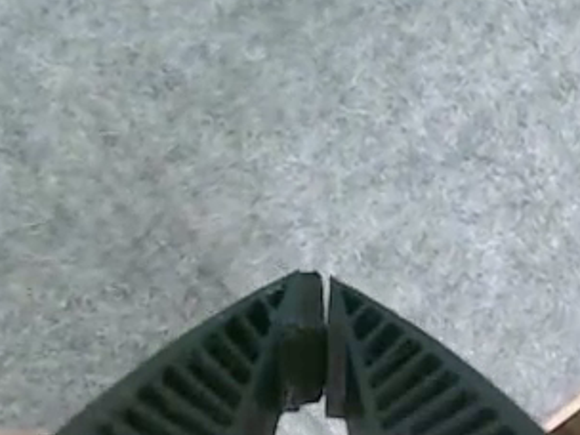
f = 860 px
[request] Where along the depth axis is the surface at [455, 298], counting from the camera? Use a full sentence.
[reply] The camera is separated from the surface at [455, 298] by 0.243m.
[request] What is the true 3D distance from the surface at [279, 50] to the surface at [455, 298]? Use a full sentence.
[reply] The Euclidean distance from the surface at [279, 50] to the surface at [455, 298] measures 0.085m.
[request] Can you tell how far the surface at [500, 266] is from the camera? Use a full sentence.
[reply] The distance from the camera to the surface at [500, 266] is 0.243m.
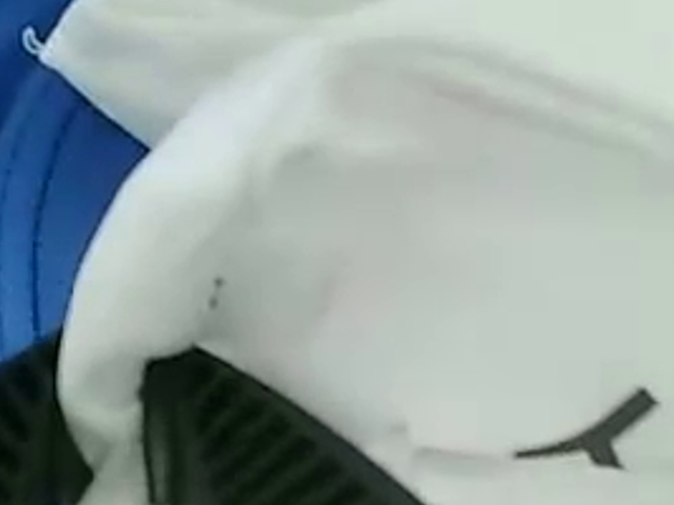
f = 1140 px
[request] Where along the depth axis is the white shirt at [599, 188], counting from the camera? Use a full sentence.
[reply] The camera is separated from the white shirt at [599, 188] by 0.155m.
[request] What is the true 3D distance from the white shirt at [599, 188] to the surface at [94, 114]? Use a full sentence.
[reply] The Euclidean distance from the white shirt at [599, 188] to the surface at [94, 114] measures 0.067m.
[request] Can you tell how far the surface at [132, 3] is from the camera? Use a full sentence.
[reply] The distance from the camera to the surface at [132, 3] is 0.146m.
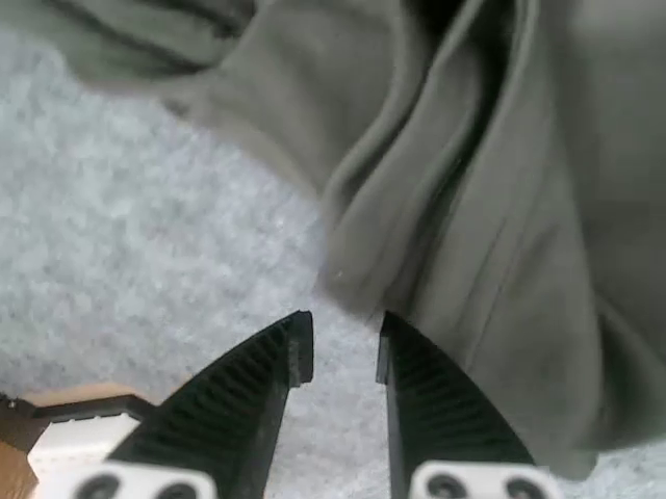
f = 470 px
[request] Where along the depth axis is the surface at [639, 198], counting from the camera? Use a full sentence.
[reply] The camera is separated from the surface at [639, 198] by 0.112m.
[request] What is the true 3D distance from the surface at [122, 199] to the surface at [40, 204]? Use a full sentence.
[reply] The Euclidean distance from the surface at [122, 199] to the surface at [40, 204] measures 0.028m.
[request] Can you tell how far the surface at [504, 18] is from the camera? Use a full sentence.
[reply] The distance from the camera to the surface at [504, 18] is 0.093m.
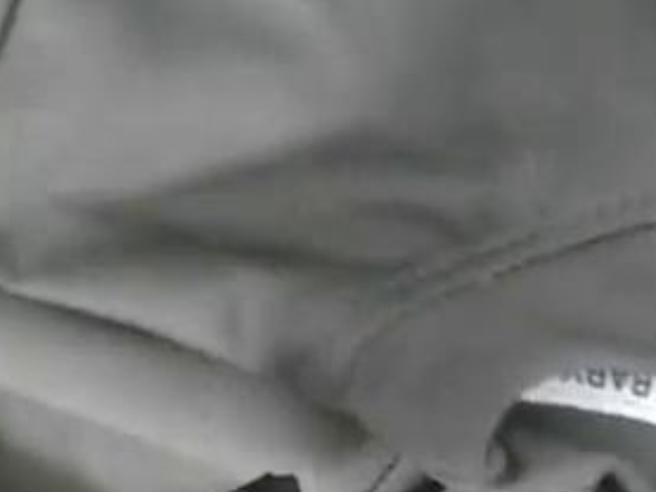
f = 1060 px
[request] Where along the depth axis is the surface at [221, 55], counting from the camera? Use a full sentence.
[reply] The camera is separated from the surface at [221, 55] by 0.128m.
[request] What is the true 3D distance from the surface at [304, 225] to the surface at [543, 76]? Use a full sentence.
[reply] The Euclidean distance from the surface at [304, 225] to the surface at [543, 76] measures 0.033m.
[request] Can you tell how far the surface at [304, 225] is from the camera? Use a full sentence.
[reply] The distance from the camera to the surface at [304, 225] is 0.132m.
